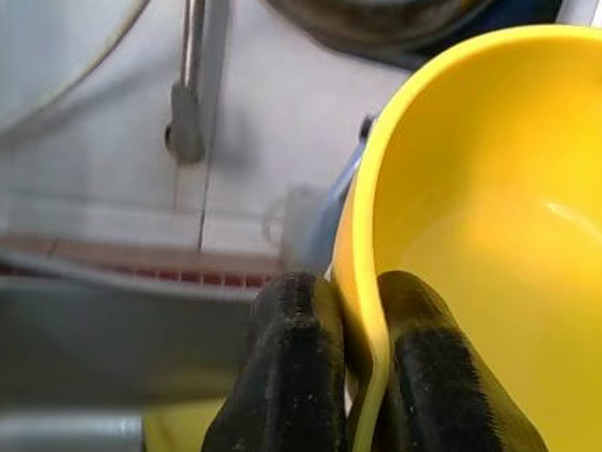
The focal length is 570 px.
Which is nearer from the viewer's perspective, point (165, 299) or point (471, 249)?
point (471, 249)

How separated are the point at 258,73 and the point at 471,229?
430 mm

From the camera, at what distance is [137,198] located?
21.58 inches

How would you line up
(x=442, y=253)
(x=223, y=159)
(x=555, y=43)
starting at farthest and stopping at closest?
(x=223, y=159)
(x=442, y=253)
(x=555, y=43)

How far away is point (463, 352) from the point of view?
0.225 feet

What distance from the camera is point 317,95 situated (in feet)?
1.843

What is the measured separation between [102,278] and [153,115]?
15.9 centimetres

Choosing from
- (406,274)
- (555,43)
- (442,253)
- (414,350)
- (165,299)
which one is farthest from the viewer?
(165,299)

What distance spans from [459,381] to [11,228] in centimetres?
54.5

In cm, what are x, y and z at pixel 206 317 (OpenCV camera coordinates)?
(-8.5, 8.3, 50.4)

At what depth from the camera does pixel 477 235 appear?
0.145m

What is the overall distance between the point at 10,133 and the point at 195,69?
17.4 cm

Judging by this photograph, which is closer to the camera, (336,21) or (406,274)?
(406,274)

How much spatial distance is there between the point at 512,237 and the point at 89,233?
0.475m

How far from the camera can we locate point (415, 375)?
66mm

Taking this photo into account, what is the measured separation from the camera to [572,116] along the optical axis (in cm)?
13.9

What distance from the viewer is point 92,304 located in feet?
1.563

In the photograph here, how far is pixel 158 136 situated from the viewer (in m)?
0.534

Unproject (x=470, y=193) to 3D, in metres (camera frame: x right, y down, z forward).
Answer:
(0.043, -0.008, 0.143)

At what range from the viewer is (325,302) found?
3.17 inches

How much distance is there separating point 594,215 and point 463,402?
11.2cm

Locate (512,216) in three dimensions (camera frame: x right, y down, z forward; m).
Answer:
(0.056, -0.002, 0.149)

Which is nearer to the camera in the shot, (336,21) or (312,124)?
(336,21)
